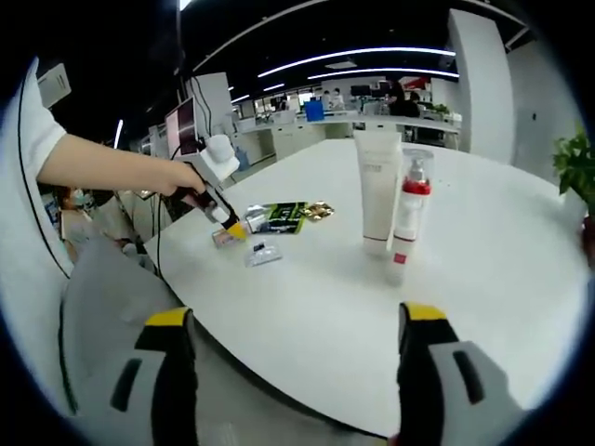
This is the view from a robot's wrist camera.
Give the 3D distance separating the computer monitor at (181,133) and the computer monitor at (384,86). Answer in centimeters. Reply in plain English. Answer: approx 492.0 cm
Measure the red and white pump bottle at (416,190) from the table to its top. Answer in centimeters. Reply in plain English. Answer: It's 14.2 cm tall.
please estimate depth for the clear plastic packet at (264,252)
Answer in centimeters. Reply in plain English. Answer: Roughly 34.4 cm from the viewpoint.
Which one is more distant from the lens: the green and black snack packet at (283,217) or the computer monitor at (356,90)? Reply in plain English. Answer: The computer monitor is deeper.
